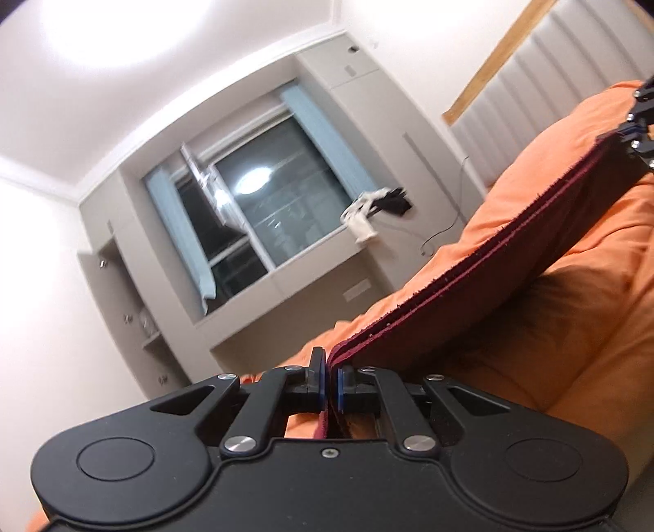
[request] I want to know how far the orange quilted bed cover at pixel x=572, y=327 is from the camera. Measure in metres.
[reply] 0.268 metres
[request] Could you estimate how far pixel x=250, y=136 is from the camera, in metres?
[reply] 2.765 metres
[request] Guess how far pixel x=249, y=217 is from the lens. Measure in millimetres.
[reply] 2904 millimetres
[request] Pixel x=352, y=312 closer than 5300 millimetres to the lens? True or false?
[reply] true
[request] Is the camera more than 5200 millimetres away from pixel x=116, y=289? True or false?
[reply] false
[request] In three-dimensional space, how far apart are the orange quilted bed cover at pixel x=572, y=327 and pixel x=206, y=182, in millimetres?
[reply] 2574 millimetres
